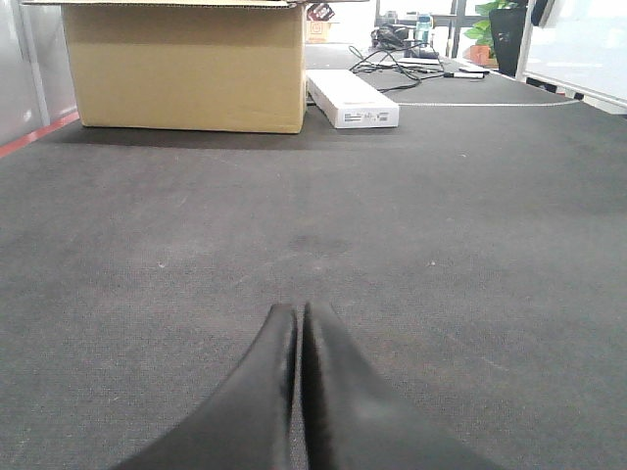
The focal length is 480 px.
> Taking pixel (x=568, y=454) as the closer one, how much farther is pixel (x=526, y=336)? Tell me briefly.
4.7 centimeters farther.
> depth from camera for pixel (x=211, y=296)
Answer in a sentence.
It's about 45.1 centimeters away.
> Need to know if pixel (x=384, y=164) is further from the camera than pixel (x=130, y=22). Yes or no?
no
> Please report how much more distance separates the camera from pixel (x=120, y=51) than from pixel (x=292, y=282). Answer in a sentence.
Pixel (x=120, y=51) sits 51.3 centimeters further back.
> How much is the distance from pixel (x=568, y=454) to pixel (x=130, y=22)? Tell me briefly.
Looks like 92.3 centimeters.
> Tell me the distance between pixel (x=120, y=51) and pixel (x=211, y=296). Tell me briefly.
Around 67.6 centimeters.
